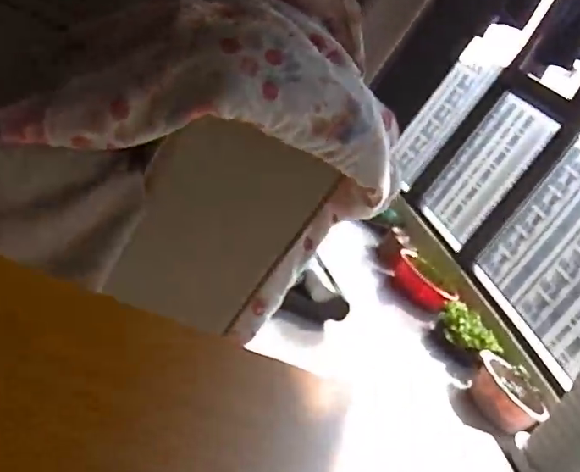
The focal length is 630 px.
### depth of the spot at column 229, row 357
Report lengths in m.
Estimated at 0.408 metres.

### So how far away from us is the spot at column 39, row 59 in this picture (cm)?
That's 88.3 centimetres.

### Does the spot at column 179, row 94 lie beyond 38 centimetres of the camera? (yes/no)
yes

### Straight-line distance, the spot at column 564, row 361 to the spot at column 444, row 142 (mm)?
1643 millimetres

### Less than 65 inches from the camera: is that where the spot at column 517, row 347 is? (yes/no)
no

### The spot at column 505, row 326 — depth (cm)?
Depth: 270.6 centimetres.

